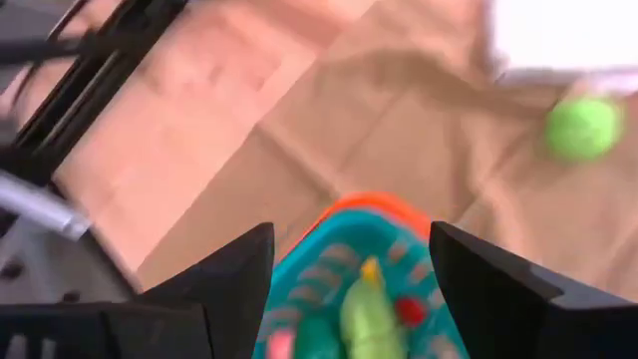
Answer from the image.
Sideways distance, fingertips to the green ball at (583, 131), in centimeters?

19.4 centimeters to the right or so.

